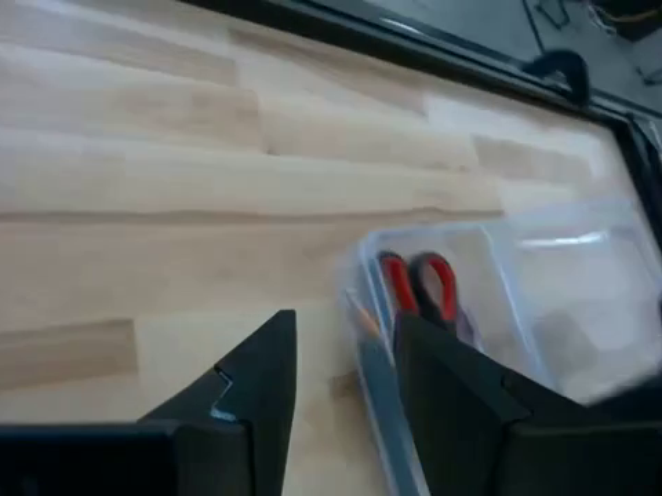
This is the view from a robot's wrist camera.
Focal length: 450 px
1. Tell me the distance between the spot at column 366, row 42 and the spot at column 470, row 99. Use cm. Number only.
13.3
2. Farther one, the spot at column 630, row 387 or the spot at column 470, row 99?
spot at column 470, row 99
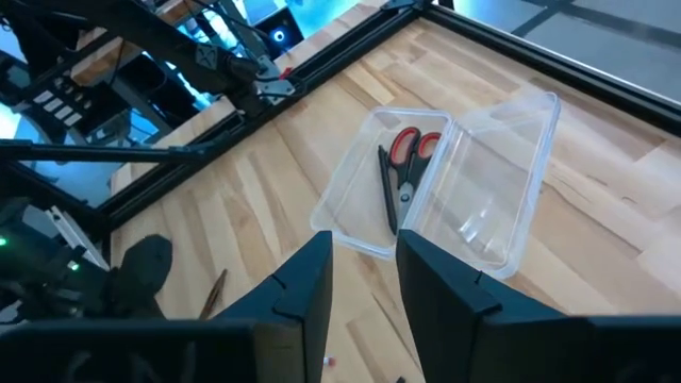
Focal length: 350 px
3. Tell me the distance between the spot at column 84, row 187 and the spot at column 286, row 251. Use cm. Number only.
45.9
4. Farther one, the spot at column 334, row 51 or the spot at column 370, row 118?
spot at column 334, row 51
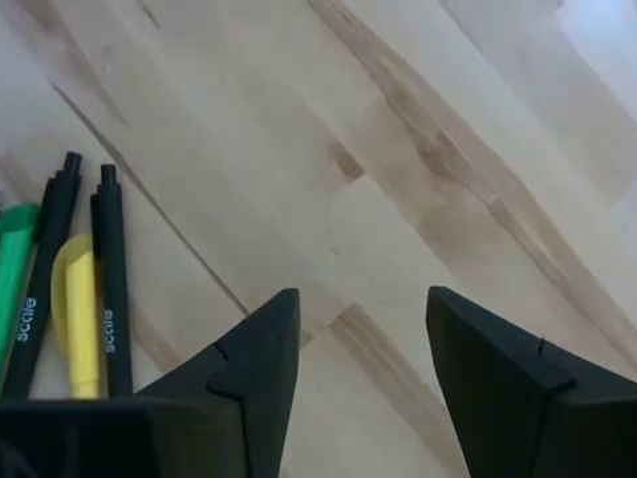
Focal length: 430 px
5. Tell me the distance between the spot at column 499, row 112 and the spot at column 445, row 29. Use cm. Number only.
5.1
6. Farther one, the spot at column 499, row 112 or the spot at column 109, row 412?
spot at column 499, row 112
